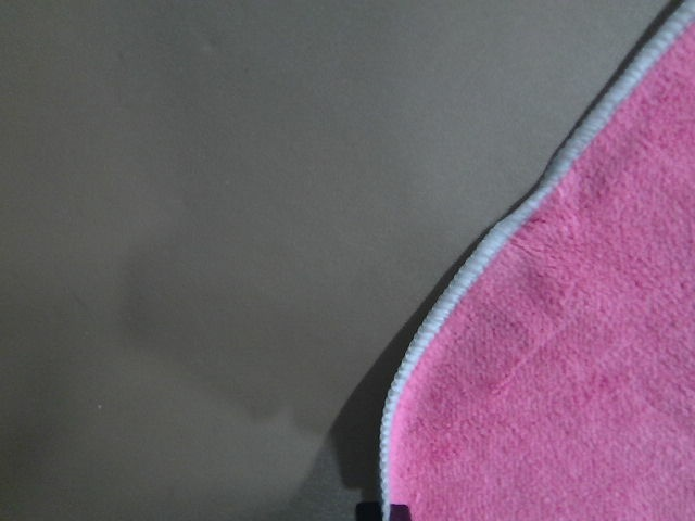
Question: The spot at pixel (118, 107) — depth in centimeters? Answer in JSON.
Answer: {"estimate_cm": 16.7}

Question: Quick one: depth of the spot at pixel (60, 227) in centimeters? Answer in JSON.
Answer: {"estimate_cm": 16.9}

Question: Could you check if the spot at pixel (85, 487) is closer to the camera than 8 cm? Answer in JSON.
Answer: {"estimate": false}

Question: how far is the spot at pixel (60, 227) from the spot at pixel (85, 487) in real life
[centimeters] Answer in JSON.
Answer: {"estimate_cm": 9.1}

